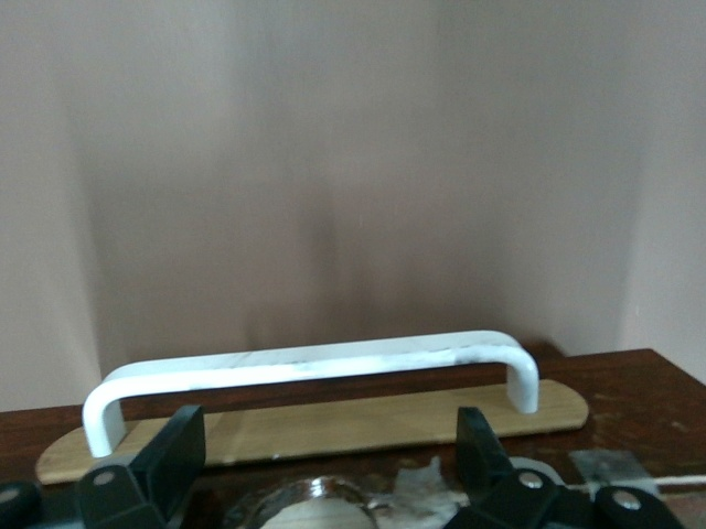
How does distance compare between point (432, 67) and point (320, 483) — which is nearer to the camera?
point (320, 483)

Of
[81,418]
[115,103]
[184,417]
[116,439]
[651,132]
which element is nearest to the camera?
[184,417]

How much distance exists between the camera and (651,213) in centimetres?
30.7

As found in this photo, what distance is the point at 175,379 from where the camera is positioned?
169 mm

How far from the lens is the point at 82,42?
9.81 inches

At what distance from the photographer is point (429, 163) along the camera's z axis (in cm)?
28.5

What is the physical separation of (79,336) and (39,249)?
0.068 meters

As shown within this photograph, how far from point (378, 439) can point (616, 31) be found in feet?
0.929

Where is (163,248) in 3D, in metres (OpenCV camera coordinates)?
(-0.132, -0.014, 0.292)

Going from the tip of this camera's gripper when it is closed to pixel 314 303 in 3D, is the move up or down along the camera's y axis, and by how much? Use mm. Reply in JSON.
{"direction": "up", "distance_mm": 37}

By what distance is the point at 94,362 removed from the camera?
0.318 metres

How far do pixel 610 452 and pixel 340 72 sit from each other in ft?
0.796

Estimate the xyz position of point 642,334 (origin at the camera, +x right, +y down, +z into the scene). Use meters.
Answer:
(0.230, 0.052, 0.340)

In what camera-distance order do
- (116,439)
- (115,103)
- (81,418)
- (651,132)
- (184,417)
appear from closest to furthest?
(184,417)
(116,439)
(81,418)
(115,103)
(651,132)

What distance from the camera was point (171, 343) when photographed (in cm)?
31.7

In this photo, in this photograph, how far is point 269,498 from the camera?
15.1 centimetres

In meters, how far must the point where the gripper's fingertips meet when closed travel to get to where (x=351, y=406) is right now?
0.029

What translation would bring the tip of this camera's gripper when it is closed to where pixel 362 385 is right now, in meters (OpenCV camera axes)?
(0.013, -0.006, 0.043)

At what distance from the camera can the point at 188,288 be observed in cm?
30.3

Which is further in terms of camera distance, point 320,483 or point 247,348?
point 247,348

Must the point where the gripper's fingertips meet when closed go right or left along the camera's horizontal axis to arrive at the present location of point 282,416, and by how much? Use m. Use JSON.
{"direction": "left", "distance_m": 0.022}

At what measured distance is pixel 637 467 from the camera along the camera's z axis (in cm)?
15.8

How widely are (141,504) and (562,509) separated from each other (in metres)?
0.095

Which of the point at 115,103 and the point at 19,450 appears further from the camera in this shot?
the point at 115,103

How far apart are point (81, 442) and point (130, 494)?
0.114 m

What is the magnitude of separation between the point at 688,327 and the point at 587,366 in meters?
0.188

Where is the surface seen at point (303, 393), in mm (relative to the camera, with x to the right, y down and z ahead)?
(-25, 59, 204)
